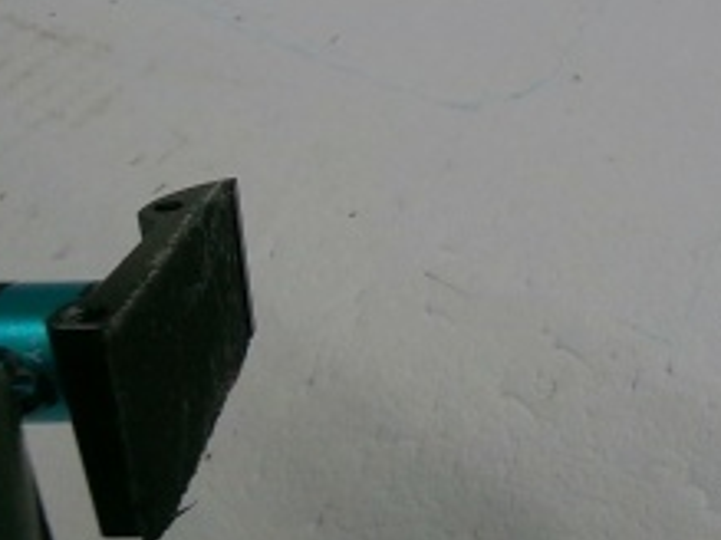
(1) Which is nearer to us in this shot, the point at 663,228 or the point at 327,41?
Solution: the point at 663,228
(2) Does the gap between the lens and the point at 607,495 exceed 8 cm?
Solution: yep
(3) From this vantage point, how far off is the point at 492,442?
Solution: 16.1 cm
(4) Is the point at 590,205 at a shallower depth than the point at 103,469?
Solution: nope
(5) How much distance separates the camera from the point at 307,100?
Solution: 24.0 cm
(6) Please determine how far apart the point at 327,41 and the point at 103,469 are.
Solution: 21.0 cm
(7) Kindly provide the distance between the point at 492,442 and the point at 307,100.
Solution: 13.2 cm
